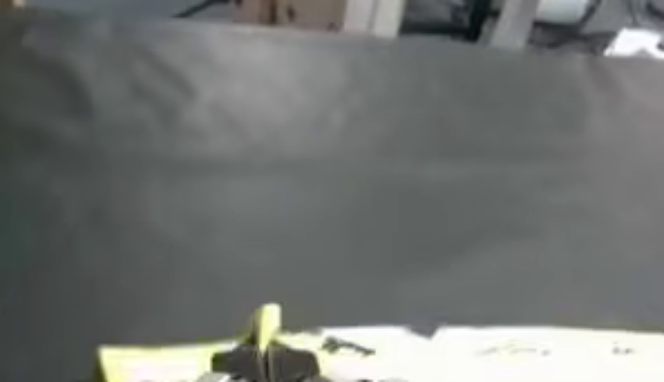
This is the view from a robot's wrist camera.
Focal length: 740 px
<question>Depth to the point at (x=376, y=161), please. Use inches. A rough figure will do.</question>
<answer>~18 in.</answer>
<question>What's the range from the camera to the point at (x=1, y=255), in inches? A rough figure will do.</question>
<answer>~13 in.</answer>
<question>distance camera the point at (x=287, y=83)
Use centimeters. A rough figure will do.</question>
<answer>~52 cm.</answer>
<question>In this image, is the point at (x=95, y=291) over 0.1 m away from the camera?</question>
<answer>Yes.</answer>
